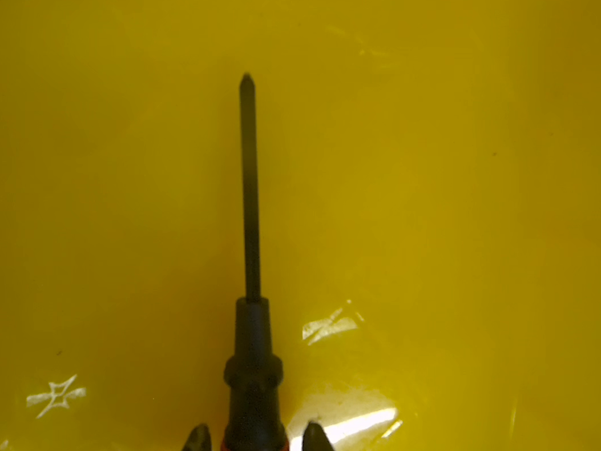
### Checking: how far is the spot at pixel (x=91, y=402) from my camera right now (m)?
Somewhere near 0.095m.

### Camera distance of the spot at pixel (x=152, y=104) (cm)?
The spot at pixel (x=152, y=104) sits about 9.1cm away.

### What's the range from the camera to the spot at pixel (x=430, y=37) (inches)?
It's 4.1in away.

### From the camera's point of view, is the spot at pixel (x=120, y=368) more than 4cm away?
yes

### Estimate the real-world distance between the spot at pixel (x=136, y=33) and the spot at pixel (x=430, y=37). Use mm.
I'd say 74mm.

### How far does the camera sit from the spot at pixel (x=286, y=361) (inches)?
I'd estimate 4.2in.

